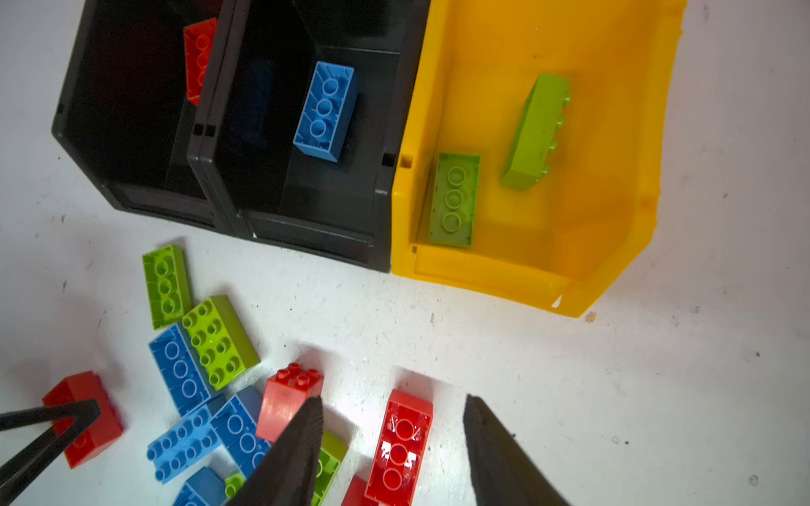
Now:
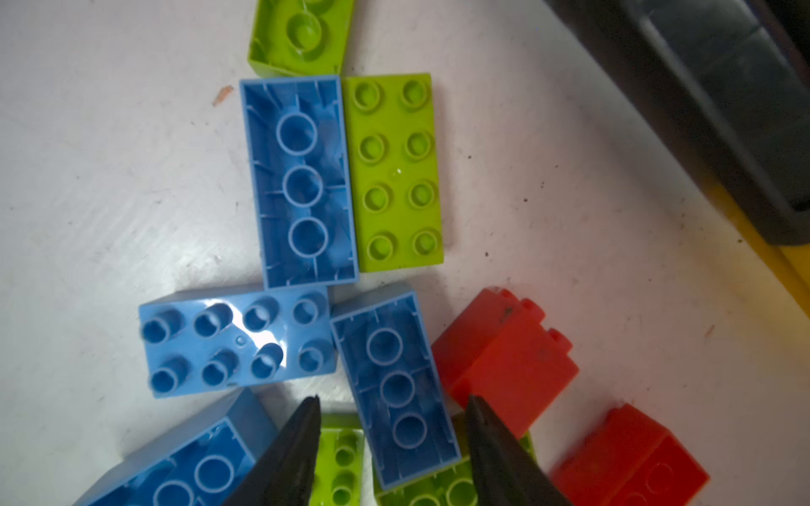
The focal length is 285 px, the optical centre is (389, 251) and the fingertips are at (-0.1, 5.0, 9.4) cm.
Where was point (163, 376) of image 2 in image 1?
[159, 472]
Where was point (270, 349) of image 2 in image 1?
[193, 442]
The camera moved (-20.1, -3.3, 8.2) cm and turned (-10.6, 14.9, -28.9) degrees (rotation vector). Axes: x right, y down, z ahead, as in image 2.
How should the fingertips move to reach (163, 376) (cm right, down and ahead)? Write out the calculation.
Same point in image 1: (159, 472)
Lens distortion: small
Corrected for the turn = (159, 472) rotated by (10.6, -14.9, 28.9) degrees = (-61, 274)
Shift in x = -61 - 163 = -224 px
Pixels from centre = -61 - 389 = -450 px
Depth = (focal length * move right - pixels from centre * move ahead) / shift = (285 * (-20.1) - (-450) * 8.2) / (-224) = (-5728.5 - (-3690)) / (-224) = -2038.5 / (-224) = 9.1 cm
Right of the camera ~ -7.2 cm
Down from the camera ~ 3.8 cm
Offset = (right, down, depth) - fingertips = (-7.2, 3.8, 9.1) - (-0.1, 5.0, 9.4) = (-7.1, -1.2, -0.3) cm
If I closed now, would that point be between the fingertips? no
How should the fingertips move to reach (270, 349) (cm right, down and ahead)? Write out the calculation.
Same point in image 1: (193, 442)
Lens distortion: small
Corrected for the turn = (193, 442) rotated by (10.6, -14.9, 28.9) degrees = (4, 261)
Shift in x = 4 - 270 = -266 px
Pixels from centre = 4 - 389 = -385 px
Depth = (focal length * move right - pixels from centre * move ahead) / shift = (285 * (-20.1) - (-385) * 8.2) / (-266) = (-5728.5 - (-3157)) / (-266) = -2571.5 / (-266) = 9.7 cm
Right of the camera ~ -4.0 cm
Down from the camera ~ 3.1 cm
Offset = (right, down, depth) - fingertips = (-4.0, 3.1, 9.7) - (-0.1, 5.0, 9.4) = (-3.9, -1.9, 0.3) cm
If I closed now, would that point be between the fingertips? maybe
